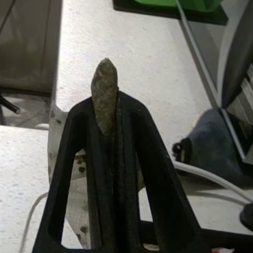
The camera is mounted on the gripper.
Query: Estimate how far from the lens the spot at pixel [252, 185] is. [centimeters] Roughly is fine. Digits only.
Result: 54
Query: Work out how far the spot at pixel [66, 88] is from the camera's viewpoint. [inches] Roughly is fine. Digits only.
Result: 25
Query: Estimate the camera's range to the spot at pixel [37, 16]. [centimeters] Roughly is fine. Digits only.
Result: 153
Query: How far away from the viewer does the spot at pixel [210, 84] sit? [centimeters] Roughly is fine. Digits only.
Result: 66
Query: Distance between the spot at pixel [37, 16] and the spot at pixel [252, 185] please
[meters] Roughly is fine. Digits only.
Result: 1.18
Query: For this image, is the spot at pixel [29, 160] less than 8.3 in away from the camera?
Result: no
